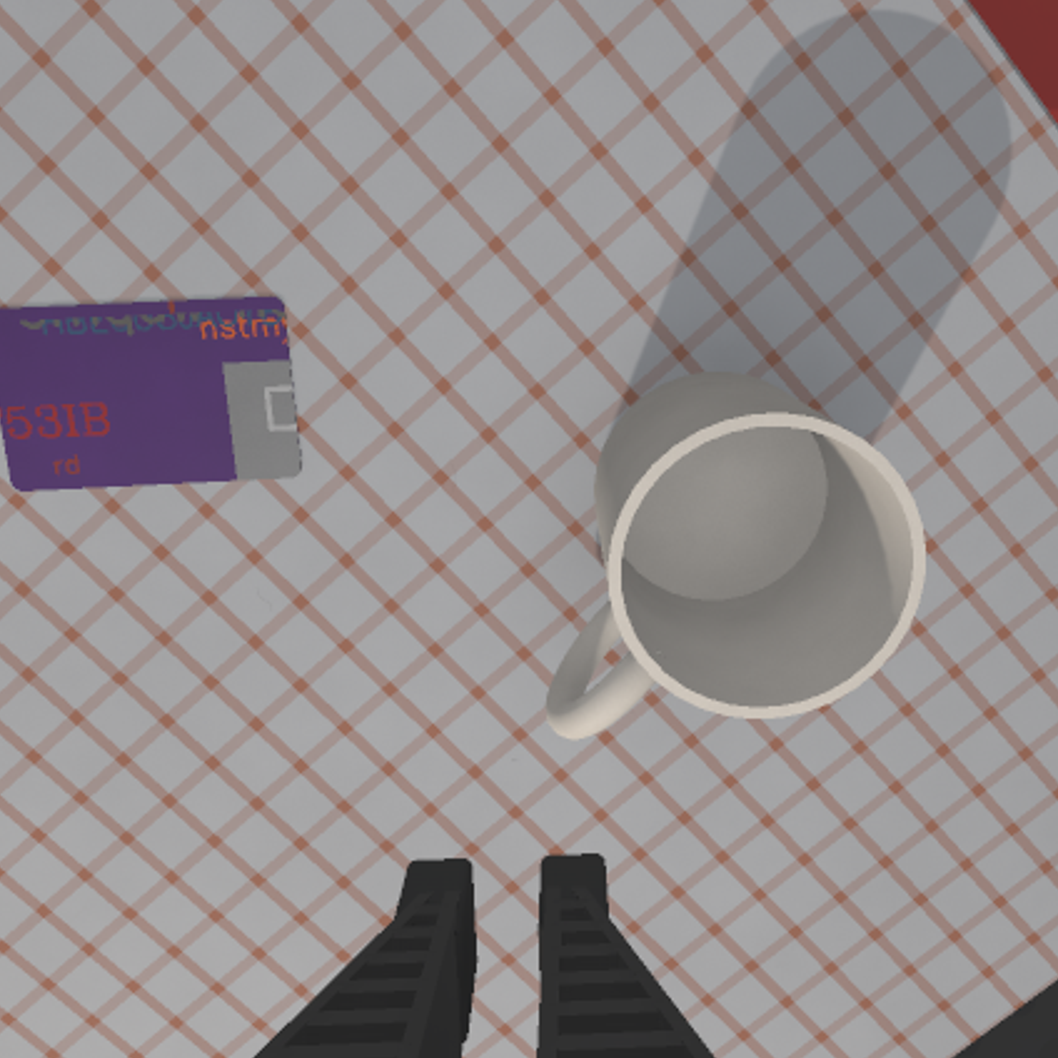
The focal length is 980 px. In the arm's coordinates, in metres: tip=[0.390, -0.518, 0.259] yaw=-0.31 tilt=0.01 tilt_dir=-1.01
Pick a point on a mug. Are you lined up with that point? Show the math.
Mug: pixel (742, 557)
Spot straight below the gripper: (533, 543)
Error right in the image ≈ 0.065 m
Error up in the image ≈ -0.006 m
Image right, in the arm's axes = (cos(yaw), sin(yaw)) = (cos(-0.31), sin(-0.31)) = (0.952, -0.305)
Image up, in the arm's axes = (-sin(yaw), cos(yaw)) = (0.305, 0.952)
Move = error right · image right + error up · image up = 0.065 · (0.952, -0.305) + (-0.006) · (0.305, 0.952) = (0.060, -0.026) m
New position = tip + move = (0.390, -0.518) + (0.060, -0.026) = (0.450, -0.544) m
Length of the move = √(0.060² + (-0.026)²) = 0.065 m
Lined up (within 0.02 m)? 0.065 ≥ 0.02, so no
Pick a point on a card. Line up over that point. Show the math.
Card: pixel (143, 393)
Spot straight below the gripper: (533, 543)
Error right in the image ≈ -0.113 m
Error up in the image ≈ 0.050 m
Image right, in the arm's axes = (cos(yaw), sin(yaw)) = (cos(-0.31), sin(-0.31)) = (0.952, -0.305)
Image up, in the arm's axes = (-sin(yaw), cos(yaw)) = (0.305, 0.952)
Move = error right · image right + error up · image up = -0.113 · (0.952, -0.305) + 0.050 · (0.305, 0.952) = (-0.092, 0.082) m
New position = tip + move = (0.390, -0.518) + (-0.092, 0.082) = (0.298, -0.436) m
Length of the move = √((-0.092)² + 0.082²) = 0.123 m
Already lined up (within 0.02 m)? 0.123 ≥ 0.02, so no
